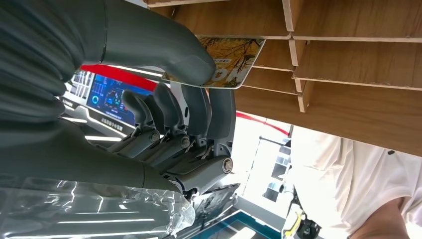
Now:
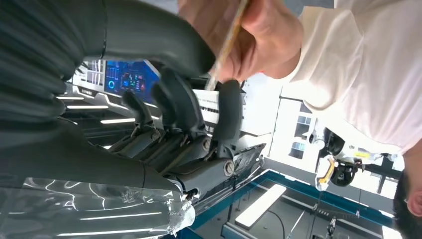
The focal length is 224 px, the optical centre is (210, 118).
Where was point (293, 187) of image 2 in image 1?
[262, 233]
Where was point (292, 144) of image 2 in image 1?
[268, 184]
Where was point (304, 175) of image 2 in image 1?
[274, 220]
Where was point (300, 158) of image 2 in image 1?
[274, 200]
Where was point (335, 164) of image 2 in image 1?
[302, 217]
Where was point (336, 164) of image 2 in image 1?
[303, 217]
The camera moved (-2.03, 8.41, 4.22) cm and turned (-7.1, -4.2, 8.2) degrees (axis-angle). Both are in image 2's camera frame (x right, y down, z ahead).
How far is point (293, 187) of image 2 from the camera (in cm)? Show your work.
Match in image 1: (262, 233)
Lens distortion: small
Corrected for the turn = (262, 233) rotated by (7.1, 4.2, -8.2) degrees = (290, 193)
Disparity in y = 193 - 187 = 6 px, too small to triangulate
Depth by eye ~ 302.2 cm
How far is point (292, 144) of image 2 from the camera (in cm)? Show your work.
Match in image 1: (268, 184)
Lens distortion: small
Corrected for the turn = (268, 184) rotated by (7.1, 4.2, -8.2) degrees = (291, 146)
Disparity in y = 146 - 144 = 2 px, too small to triangulate
Depth by eye ~ 398.2 cm
